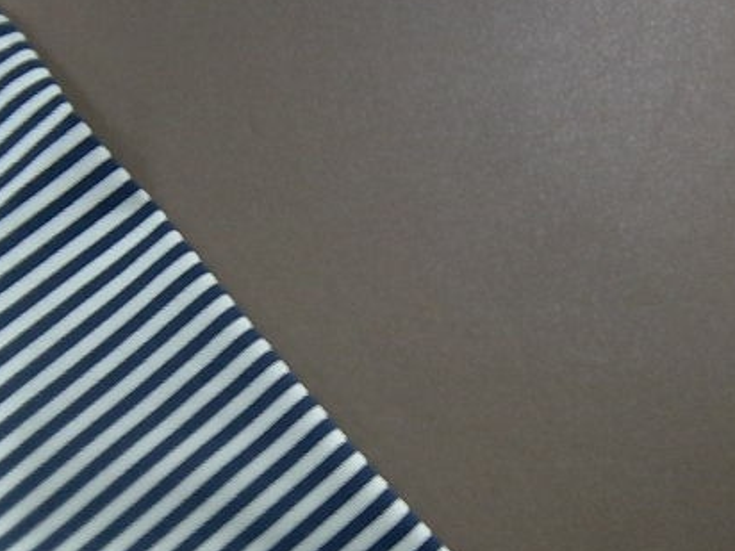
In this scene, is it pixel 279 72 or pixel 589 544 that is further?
pixel 279 72

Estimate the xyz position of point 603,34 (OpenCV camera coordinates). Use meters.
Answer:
(0.054, -0.055, 0.185)

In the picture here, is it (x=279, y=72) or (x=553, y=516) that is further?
(x=279, y=72)

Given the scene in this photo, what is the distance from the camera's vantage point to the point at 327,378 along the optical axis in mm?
175

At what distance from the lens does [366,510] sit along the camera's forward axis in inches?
6.58

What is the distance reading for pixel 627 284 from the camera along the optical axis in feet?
0.570

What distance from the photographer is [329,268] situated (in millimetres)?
180

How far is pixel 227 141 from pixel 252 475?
0.073 m

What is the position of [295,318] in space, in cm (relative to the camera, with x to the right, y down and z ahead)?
(-1.5, 0.9, 17.8)

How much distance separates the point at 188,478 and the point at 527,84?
0.369 feet

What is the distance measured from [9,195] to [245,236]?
0.051m

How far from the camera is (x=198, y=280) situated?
7.05 inches

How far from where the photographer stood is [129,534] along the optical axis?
0.557 ft

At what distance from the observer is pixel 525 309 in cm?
17.5

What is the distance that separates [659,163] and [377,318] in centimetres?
7.1

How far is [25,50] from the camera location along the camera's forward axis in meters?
0.190

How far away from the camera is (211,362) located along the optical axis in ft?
0.574

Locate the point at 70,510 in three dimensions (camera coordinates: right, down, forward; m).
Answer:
(-0.060, 0.048, 0.172)

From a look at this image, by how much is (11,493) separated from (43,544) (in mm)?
13

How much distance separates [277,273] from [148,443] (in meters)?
0.044
